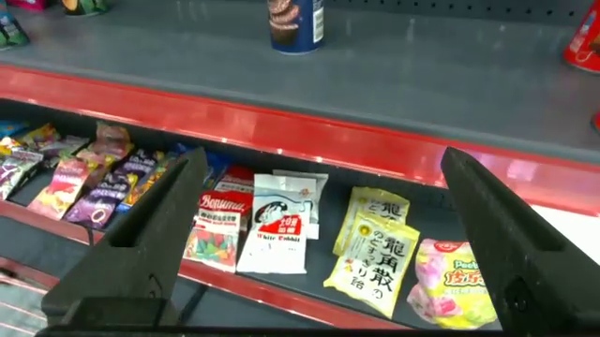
Which is nearer in depth, the blue can at <296, 23> or the spot at <247, 319>?
blue can at <296, 23>
In this image, which is closer: the spot at <190, 142> or the spot at <37, 61>?
spot at <37, 61>
I need to know which of the spot at <153, 284> and the spot at <574, 72> is farther from the camera.
spot at <574, 72>
Depth of the spot at <357, 223> from the viewer (inches)?
26.0
What is the distance between the camera and the spot at <410, 172> (inches)?
10.4
